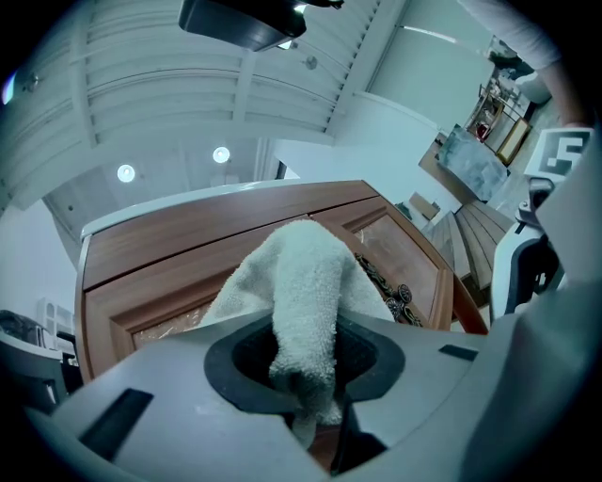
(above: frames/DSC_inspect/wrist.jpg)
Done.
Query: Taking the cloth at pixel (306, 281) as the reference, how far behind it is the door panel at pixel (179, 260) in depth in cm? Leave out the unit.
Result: 2.1
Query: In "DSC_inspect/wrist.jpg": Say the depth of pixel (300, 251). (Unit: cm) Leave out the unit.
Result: 9.8
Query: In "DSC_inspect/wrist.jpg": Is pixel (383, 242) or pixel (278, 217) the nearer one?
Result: pixel (278, 217)
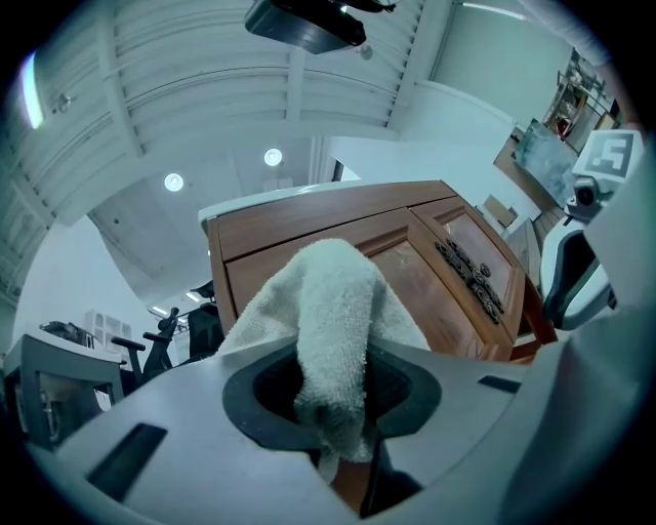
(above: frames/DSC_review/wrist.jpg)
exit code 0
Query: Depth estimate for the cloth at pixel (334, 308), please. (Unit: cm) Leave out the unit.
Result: 8.3
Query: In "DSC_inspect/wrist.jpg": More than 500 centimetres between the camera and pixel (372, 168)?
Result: Nope
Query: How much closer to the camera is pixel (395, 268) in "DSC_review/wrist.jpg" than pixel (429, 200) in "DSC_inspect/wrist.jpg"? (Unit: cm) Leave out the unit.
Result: 165.7
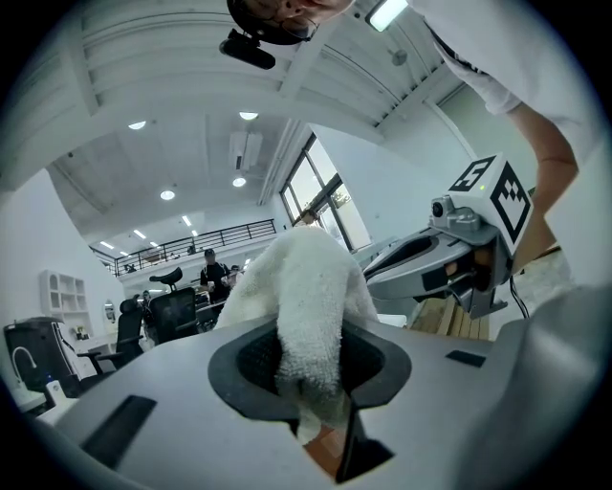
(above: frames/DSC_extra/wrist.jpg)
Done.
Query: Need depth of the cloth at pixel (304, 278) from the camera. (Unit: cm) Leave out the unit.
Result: 9.5
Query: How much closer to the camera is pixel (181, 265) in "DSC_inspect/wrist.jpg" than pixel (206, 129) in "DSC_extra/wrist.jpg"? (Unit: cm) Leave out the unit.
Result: 298.1
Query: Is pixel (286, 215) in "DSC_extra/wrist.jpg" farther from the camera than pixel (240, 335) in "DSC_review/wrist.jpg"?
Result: Yep
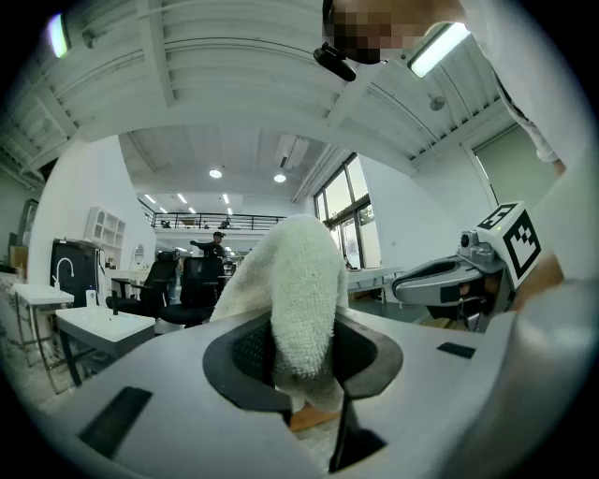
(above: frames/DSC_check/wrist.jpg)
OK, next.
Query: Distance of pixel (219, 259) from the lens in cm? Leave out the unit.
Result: 172.3
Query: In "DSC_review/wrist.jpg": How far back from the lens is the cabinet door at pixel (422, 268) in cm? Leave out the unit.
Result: 18.5
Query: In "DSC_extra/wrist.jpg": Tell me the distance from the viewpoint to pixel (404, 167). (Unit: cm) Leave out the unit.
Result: 223.1
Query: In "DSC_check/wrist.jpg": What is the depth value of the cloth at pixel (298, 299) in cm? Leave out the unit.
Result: 7.8
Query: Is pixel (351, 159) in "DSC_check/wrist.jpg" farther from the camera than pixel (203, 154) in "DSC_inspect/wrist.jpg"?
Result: Yep
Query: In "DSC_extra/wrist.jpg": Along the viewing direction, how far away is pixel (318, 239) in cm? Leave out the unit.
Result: 11.0
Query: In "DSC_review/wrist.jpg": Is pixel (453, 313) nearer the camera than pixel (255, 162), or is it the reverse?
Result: pixel (453, 313)
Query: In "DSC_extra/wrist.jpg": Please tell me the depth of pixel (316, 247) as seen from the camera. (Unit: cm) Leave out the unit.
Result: 10.6
